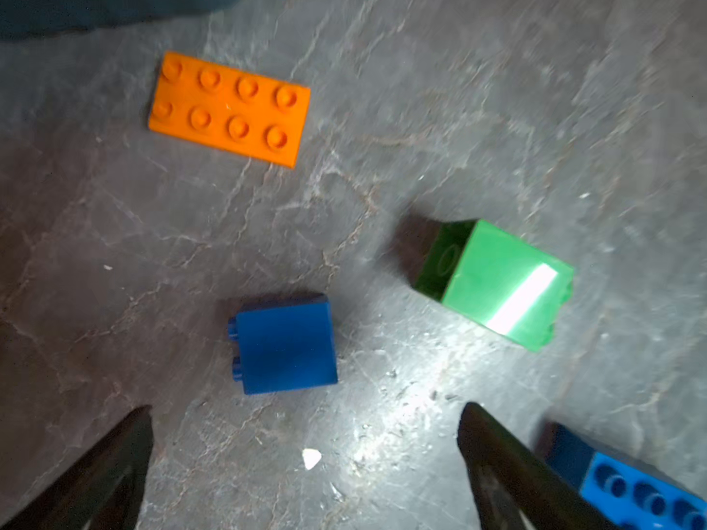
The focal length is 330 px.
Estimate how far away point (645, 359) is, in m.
0.15
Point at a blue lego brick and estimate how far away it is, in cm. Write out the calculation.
Location: (285, 340)
Endpoints: (239, 353), (333, 339)
Apparent span = sqrt((333 - 239)^2 + (353 - 339)^2) = 95 px
Physical span: about 3.8 cm
Distance = focal length * physical span / apparent span = 330 * 3.8 / 95 = 13.2 cm
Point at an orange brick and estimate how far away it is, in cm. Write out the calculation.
Location: (236, 111)
Endpoints: (156, 90), (302, 128)
Apparent span = sqrt((302 - 156)^2 + (128 - 90)^2) = 151 px
Physical span: about 6.3 cm
Distance = focal length * physical span / apparent span = 330 * 6.3 / 151 = 13.8 cm
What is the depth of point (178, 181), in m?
0.15
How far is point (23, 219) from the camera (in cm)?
14.8
